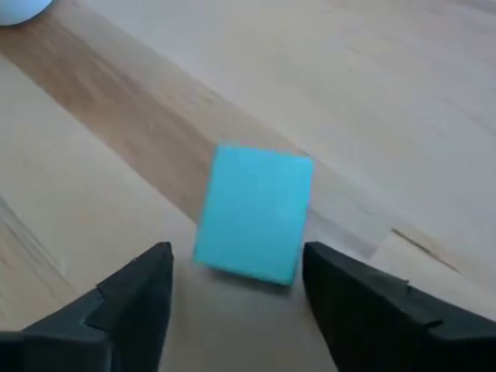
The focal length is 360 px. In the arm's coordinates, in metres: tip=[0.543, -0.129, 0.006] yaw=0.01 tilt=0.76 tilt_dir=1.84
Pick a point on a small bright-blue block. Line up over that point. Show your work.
Small bright-blue block: pixel (257, 199)
Spot straight below the gripper: (244, 257)
Offset right in the image ~ 0.006 m
Offset up in the image ~ 0.013 m
Image right, in the arm's axes = (cos(yaw), sin(yaw)) = (cos(0.01), sin(0.01)) = (1.000, 0.010)
Image up, in the arm's axes = (-sin(yaw), cos(yaw)) = (-0.010, 1.000)
Move = offset right * image right + offset up * image up = 0.006 * (1.000, 0.010) + 0.013 * (-0.010, 1.000) = (0.006, 0.013) m
Goal = tip + move = (0.543, -0.129) + (0.006, 0.013) = (0.549, -0.116) m
Distance to move = sqrt(0.006**2 + 0.013**2) = 0.014 m
Lined up before moving (within 0.02 m)? 0.014 < 0.02, so yes
